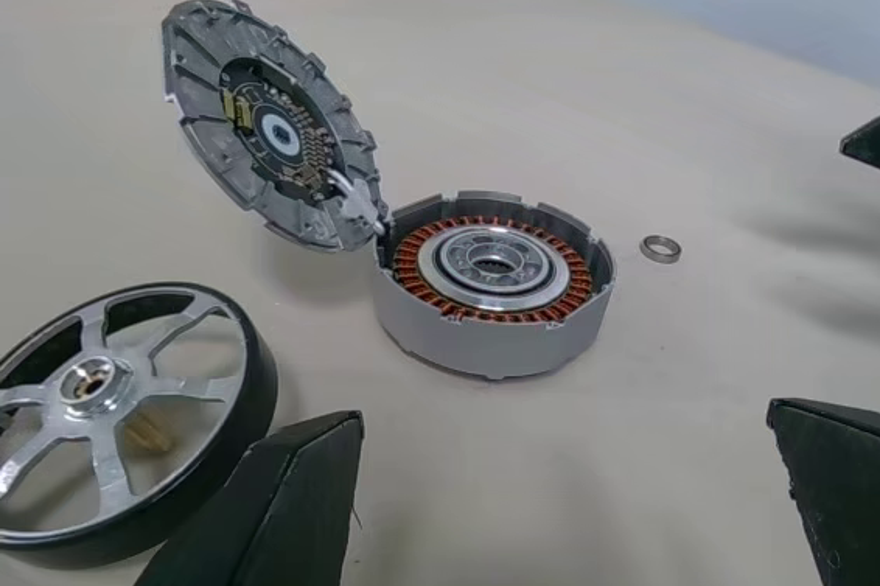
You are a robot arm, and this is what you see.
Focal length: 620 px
Is the 10 cm opening of the gripper too small for the silver round motor housing?
No
Direction check: does moving the silver round motor housing to the lid mean going left or right in the image?
Left
From the camera's view, does the silver round motor housing sit to the right or to the left of the shiny spoked rotor?
Right
Please state whether the silver round motor housing is down or up from the lid in the image frame.
Down
Tell me if the shiny spoked rotor is up or down from the lid in this photo.
Down
